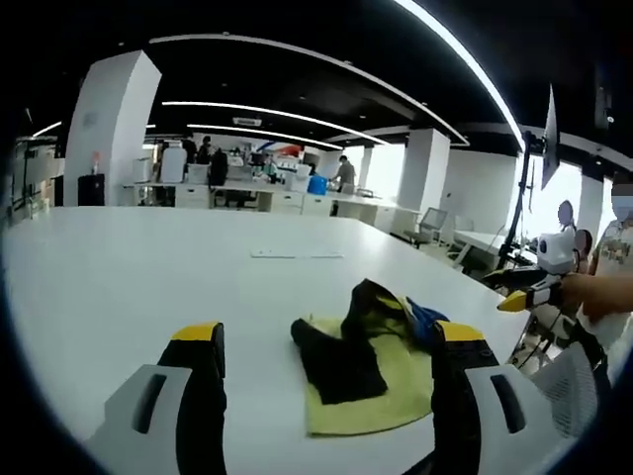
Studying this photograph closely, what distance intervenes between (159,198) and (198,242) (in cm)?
238.4

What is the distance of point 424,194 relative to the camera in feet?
13.449

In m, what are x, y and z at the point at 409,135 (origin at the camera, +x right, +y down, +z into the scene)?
(2.157, -2.574, 4.610)

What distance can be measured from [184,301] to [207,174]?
2.211 m

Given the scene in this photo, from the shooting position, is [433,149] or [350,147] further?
[350,147]

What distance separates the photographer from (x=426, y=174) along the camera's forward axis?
398.2 cm

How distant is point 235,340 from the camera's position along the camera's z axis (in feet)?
0.856

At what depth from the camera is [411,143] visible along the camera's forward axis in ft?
14.065

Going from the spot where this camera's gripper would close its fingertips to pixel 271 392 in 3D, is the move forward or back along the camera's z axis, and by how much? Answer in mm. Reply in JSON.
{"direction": "forward", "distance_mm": 67}

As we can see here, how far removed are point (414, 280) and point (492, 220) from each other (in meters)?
4.587

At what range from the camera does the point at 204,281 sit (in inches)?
15.20

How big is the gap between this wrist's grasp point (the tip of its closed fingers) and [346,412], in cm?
16.4

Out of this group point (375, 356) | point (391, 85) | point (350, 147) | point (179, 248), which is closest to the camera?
point (375, 356)

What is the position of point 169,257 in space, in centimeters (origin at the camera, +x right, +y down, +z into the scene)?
(-41.0, 5.7, 43.8)

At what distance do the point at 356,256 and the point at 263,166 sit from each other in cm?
562.8

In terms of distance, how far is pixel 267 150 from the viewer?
5776 mm

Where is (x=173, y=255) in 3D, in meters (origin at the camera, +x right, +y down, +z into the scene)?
(-0.407, 0.053, 0.453)

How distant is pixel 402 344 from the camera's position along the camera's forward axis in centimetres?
30.5

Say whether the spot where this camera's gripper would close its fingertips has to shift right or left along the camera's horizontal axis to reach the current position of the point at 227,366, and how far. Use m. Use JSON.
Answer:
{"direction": "left", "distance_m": 0.124}

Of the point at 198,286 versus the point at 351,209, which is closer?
the point at 198,286

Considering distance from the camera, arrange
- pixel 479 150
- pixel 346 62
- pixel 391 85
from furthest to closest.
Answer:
pixel 479 150 → pixel 391 85 → pixel 346 62

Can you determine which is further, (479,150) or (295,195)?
(479,150)

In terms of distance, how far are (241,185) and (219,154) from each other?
1.921 ft

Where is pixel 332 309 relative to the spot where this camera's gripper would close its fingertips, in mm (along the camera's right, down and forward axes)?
(17, 93, 270)

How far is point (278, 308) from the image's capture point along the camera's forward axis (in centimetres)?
36.7

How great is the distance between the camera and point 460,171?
13.998ft

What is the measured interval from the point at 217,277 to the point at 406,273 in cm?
54.7
